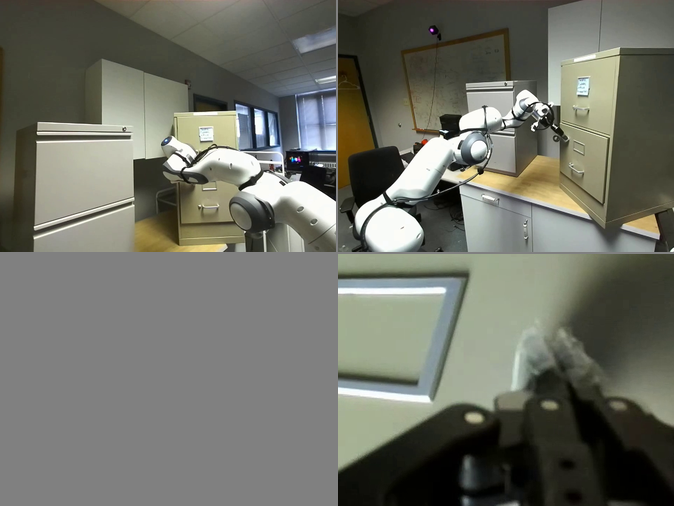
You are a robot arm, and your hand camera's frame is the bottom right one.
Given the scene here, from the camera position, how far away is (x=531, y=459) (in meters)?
0.11

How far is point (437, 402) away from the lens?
0.631 feet

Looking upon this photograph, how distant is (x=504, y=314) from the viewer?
20.0cm

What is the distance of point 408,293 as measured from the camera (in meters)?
0.22

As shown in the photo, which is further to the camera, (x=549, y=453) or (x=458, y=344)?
(x=458, y=344)

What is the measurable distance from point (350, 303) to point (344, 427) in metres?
0.06

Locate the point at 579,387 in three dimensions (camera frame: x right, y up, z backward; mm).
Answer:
(19, -2, -147)

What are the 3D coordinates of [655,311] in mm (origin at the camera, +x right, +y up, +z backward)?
(48, 22, -182)

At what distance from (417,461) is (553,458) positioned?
0.03 metres

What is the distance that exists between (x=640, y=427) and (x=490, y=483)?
1.35 inches

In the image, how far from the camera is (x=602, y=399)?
0.14 m

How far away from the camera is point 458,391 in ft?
0.63

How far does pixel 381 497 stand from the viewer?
9.2 centimetres

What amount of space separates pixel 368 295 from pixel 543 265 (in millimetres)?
76

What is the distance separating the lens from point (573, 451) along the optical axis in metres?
0.10

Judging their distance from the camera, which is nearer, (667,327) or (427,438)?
(427,438)

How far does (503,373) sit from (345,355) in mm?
70

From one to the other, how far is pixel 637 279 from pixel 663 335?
24 millimetres

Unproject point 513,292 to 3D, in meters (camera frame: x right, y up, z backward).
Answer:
(0.003, 0.033, -0.203)

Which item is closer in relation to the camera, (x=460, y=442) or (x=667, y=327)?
(x=460, y=442)

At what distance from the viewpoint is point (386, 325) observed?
21.5cm
